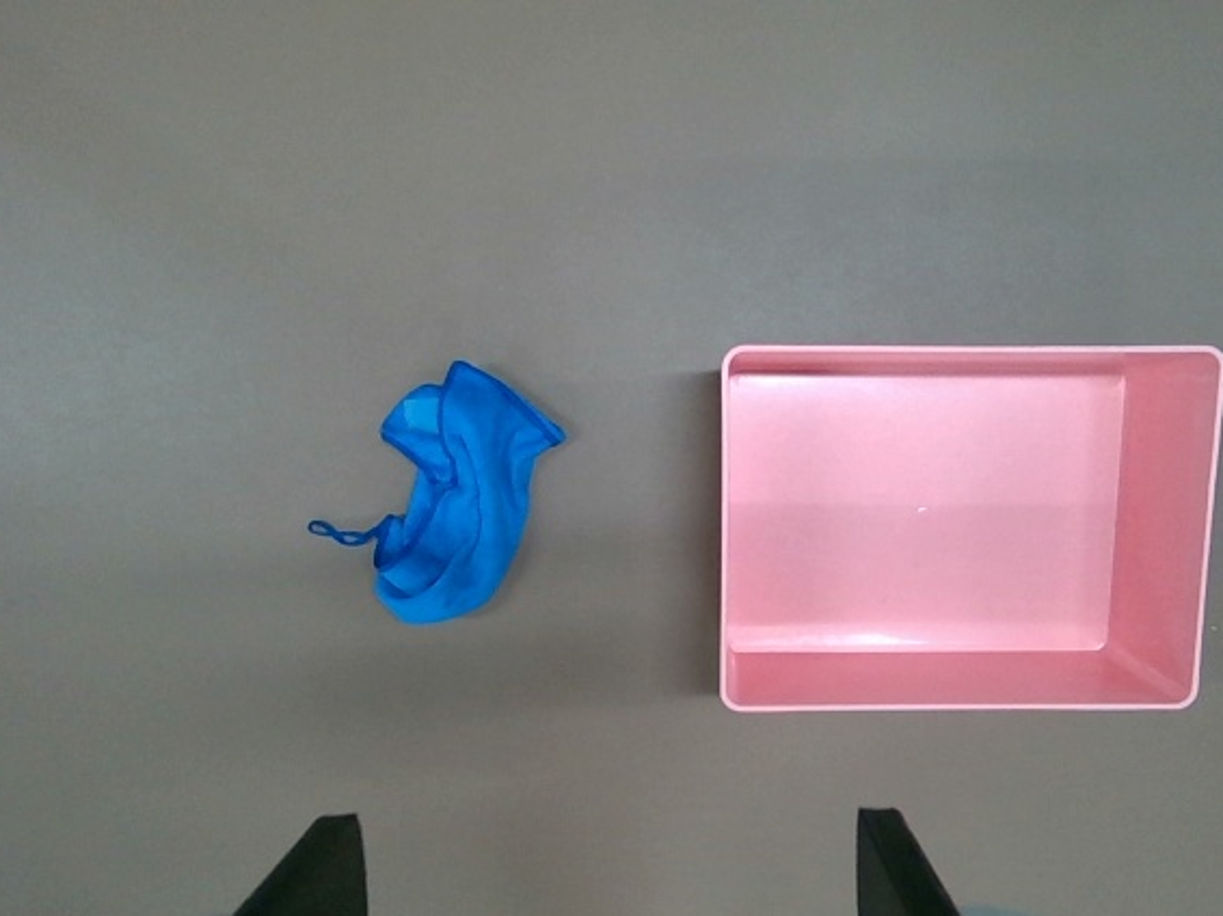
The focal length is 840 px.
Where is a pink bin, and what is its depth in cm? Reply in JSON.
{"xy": [966, 528], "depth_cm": 63.9}
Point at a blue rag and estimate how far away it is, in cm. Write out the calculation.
Position in the image: (472, 437)
Endpoints: (378, 591), (520, 395)
Span in the image = √((520 - 378)² + (591 - 395)²) = 242 px
Physical span ≈ 17.9 cm
Distance from the camera = focal length × physical span / span in the image = 840 × 17.9 / 242 = 62.1 cm
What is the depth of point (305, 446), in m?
0.639
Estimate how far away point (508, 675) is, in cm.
66.3
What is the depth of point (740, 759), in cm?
66.9
